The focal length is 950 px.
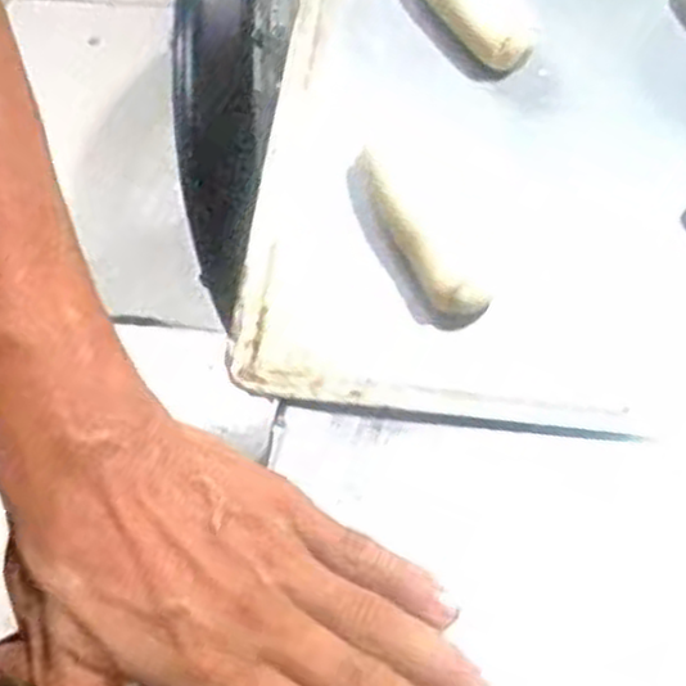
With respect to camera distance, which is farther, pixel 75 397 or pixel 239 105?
pixel 239 105

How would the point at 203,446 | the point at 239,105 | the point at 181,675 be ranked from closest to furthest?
1. the point at 181,675
2. the point at 203,446
3. the point at 239,105

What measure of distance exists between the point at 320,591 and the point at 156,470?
0.069 meters

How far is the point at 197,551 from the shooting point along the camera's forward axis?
0.314 metres

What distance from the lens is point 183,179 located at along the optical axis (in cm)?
84.1

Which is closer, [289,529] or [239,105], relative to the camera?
[289,529]

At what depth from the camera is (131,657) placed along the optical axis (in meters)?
0.306

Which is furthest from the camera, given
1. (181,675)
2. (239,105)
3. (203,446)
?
(239,105)

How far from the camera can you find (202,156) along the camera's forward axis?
2.748 feet

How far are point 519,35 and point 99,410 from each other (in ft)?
0.960

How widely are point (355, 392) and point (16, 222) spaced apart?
15.9 cm

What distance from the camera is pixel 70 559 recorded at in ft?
1.014

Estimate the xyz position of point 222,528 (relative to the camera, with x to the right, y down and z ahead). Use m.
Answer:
(-0.040, 0.062, 0.320)

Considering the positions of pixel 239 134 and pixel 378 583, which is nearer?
pixel 378 583

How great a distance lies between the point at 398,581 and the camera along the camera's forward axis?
33.2 centimetres

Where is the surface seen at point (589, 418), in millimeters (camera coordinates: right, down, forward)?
(102, 31, 393)

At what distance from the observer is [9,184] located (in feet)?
0.991

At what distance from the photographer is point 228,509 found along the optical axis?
0.325 metres

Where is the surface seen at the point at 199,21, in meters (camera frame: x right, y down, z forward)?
(-0.127, -0.284, 0.842)

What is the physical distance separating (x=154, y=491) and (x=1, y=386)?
0.199 feet

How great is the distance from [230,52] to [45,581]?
2.025 ft

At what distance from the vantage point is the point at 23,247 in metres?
0.306
